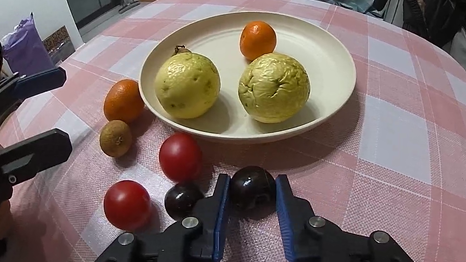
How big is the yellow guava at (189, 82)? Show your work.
Actual span: about 4.7 cm
Opposite edges: (166, 112), (208, 58)
Span in pixels = sqrt((208 - 166)^2 + (112 - 58)^2) = 68 px
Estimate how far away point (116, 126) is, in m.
0.137
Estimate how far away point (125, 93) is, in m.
0.148
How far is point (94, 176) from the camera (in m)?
0.137
